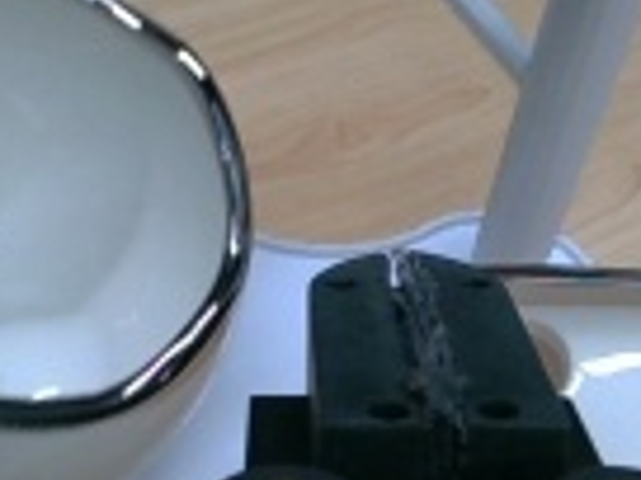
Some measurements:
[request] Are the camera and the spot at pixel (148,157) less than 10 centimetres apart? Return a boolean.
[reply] False
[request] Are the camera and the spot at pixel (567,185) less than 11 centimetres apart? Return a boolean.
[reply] False
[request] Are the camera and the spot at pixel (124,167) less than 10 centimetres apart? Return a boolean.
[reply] False
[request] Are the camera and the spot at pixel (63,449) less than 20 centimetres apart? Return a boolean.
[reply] True
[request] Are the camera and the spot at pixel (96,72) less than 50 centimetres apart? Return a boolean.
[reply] True
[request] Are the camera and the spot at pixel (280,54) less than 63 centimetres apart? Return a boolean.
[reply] True
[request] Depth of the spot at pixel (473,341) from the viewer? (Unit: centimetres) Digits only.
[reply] 9.2
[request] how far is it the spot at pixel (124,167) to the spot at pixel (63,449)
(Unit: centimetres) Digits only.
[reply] 9.0
